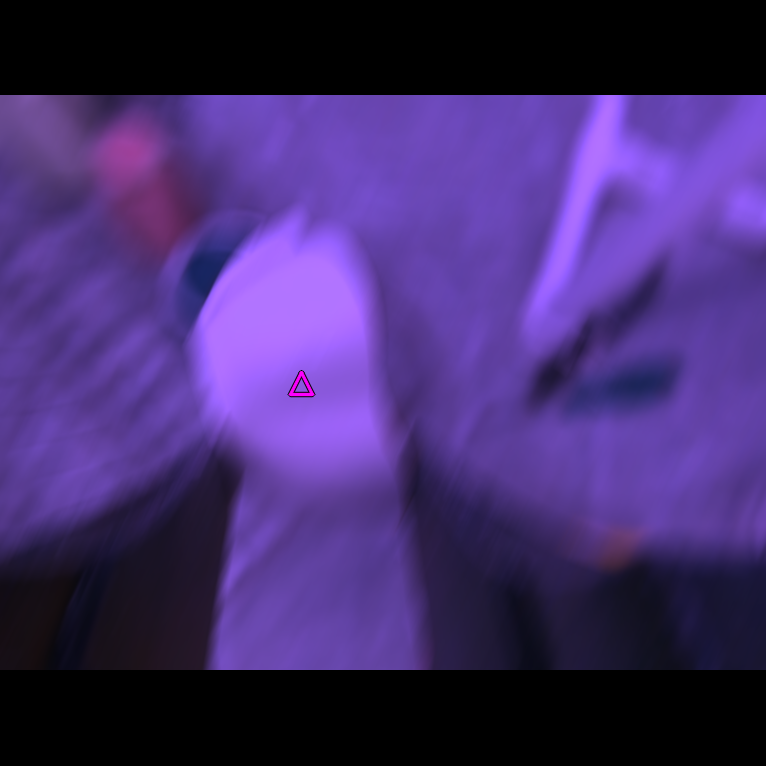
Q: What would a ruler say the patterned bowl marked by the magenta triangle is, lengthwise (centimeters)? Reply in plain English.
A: 7.4 cm.
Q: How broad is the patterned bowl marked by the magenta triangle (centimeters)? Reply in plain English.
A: I'd put it at 4.3 cm.
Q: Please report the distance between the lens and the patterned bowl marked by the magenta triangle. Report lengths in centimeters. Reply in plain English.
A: I'd estimate 12.2 cm.
